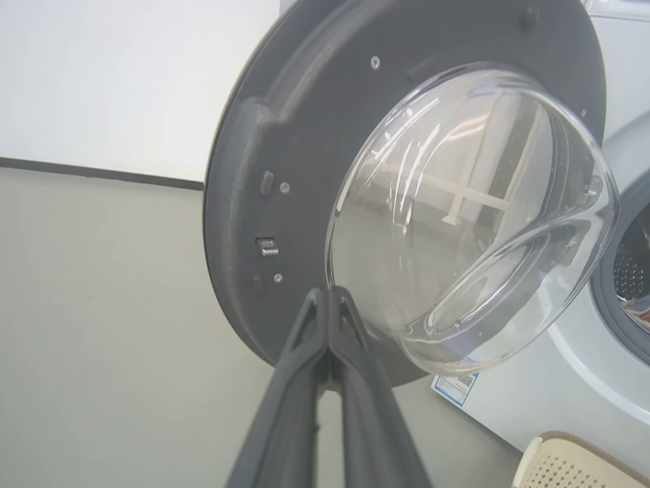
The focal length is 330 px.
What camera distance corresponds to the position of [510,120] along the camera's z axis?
244 millimetres

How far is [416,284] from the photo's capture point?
248mm

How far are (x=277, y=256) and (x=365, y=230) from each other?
7.0 cm

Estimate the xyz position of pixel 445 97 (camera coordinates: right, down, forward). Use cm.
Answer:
(8.9, -10.7, 23.6)

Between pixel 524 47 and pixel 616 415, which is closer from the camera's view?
pixel 524 47

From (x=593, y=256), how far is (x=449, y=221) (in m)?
0.194

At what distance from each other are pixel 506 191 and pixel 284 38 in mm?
194

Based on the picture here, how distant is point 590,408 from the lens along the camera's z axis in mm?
491

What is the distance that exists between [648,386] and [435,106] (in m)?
0.538

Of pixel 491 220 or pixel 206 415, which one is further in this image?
pixel 206 415

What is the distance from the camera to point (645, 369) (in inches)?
17.41

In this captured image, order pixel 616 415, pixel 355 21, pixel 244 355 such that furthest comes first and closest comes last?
1. pixel 244 355
2. pixel 616 415
3. pixel 355 21

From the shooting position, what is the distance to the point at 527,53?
25.9 centimetres

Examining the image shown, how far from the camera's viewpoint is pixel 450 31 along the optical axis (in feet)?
0.739

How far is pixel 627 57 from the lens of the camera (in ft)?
1.150

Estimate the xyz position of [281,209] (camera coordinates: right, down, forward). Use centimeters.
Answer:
(-3.1, -2.5, 24.1)

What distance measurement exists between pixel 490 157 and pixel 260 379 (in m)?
0.602

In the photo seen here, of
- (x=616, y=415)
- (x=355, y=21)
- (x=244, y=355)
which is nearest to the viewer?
(x=355, y=21)

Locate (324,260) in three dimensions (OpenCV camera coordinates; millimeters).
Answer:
(0, 14, 277)

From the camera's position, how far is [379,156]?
0.790ft

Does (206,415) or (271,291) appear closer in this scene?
(271,291)

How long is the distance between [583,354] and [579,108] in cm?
38.7

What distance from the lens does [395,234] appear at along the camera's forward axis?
240 mm
